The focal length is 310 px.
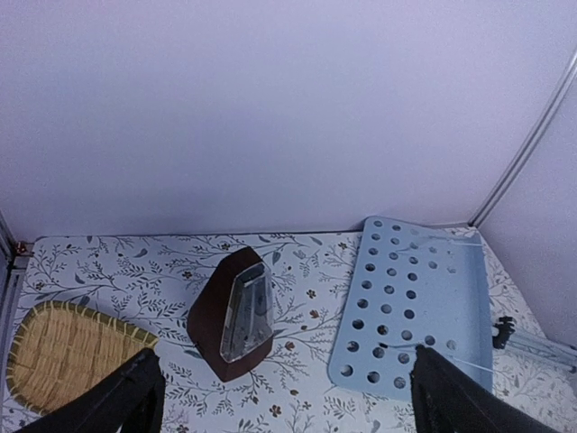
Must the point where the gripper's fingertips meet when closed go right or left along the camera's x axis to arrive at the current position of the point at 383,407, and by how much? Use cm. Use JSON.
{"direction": "right", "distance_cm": 14.9}

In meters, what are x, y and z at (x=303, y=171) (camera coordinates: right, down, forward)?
(0.030, -0.071, 0.528)

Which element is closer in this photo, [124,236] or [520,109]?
[124,236]

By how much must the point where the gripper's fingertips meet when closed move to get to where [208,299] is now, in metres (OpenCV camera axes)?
(-0.084, 0.043, 0.225)

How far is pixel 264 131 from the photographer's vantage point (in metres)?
0.451

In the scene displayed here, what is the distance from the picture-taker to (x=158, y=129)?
39.5 centimetres

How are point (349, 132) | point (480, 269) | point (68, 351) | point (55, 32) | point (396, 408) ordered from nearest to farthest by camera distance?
point (55, 32), point (68, 351), point (396, 408), point (349, 132), point (480, 269)

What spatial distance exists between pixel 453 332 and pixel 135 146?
1.953 feet

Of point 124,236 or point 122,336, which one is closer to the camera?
point 122,336

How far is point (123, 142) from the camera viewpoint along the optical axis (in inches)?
15.35

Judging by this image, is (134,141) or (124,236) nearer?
(134,141)

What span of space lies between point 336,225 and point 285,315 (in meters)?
0.253

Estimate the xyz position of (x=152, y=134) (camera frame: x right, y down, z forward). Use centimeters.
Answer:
(-18.8, -11.0, 39.8)

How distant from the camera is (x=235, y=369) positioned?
36.0 cm

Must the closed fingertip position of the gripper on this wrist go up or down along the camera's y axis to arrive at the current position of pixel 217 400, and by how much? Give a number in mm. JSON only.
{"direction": "down", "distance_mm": 200}

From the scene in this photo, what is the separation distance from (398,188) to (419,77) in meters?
0.253

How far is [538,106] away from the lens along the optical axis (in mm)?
573

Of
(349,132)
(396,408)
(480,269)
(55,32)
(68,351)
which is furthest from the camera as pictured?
(480,269)

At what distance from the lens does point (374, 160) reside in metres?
0.555

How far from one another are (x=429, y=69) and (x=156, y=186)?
491mm

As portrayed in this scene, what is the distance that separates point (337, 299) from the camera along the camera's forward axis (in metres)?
0.522

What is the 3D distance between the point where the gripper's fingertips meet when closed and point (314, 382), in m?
0.369

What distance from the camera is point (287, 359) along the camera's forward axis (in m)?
0.422

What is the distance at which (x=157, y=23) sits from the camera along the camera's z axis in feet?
0.973

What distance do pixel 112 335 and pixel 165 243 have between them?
0.665 ft

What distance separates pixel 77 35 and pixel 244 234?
0.439 metres

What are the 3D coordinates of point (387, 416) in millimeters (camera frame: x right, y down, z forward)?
(154, 309, 380)
